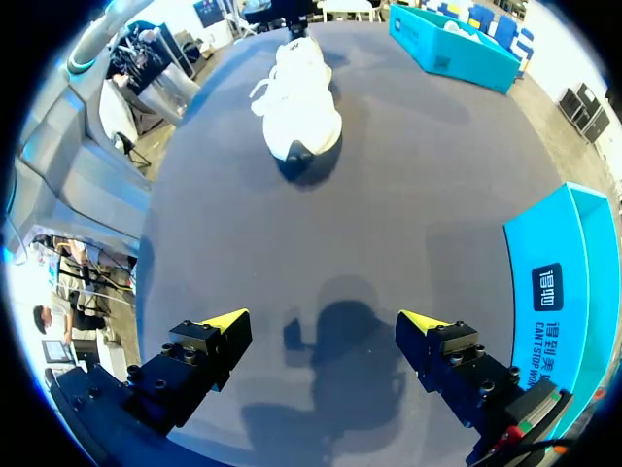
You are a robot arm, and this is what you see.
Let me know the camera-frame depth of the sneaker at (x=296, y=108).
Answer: Approx. 0.210 metres
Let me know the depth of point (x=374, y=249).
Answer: Approx. 0.236 metres
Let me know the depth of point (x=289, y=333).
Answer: Approx. 0.221 metres
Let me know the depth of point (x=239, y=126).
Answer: Approx. 0.323 metres
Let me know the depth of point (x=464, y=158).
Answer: Approx. 0.257 metres
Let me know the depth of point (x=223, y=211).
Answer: Approx. 0.275 metres
